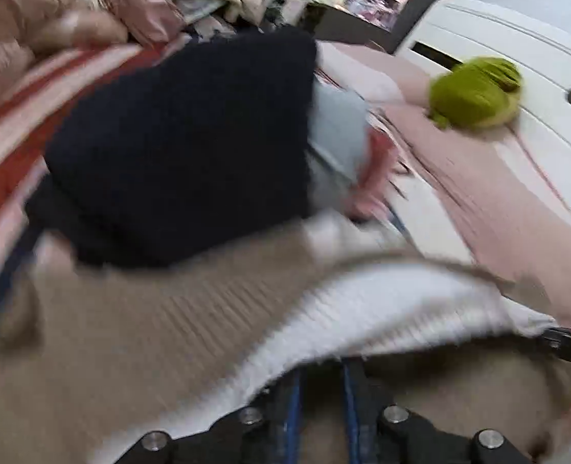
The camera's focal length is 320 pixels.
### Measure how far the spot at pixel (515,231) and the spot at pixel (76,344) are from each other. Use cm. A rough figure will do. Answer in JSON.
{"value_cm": 52}

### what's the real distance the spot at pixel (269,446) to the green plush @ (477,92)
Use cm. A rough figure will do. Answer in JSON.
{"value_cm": 81}

